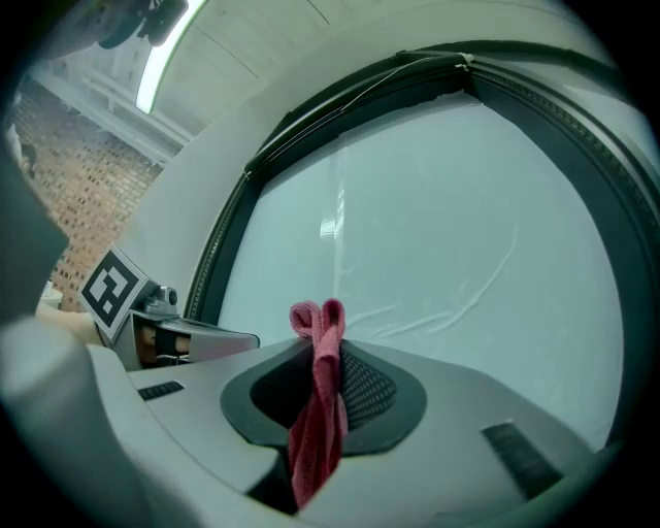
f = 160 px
Find the cloth. Give the pixel, then the depth in centimeters. If something is missing from the image, reply "None". (320, 397), 8.8 centimeters
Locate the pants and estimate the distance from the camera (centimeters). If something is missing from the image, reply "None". None
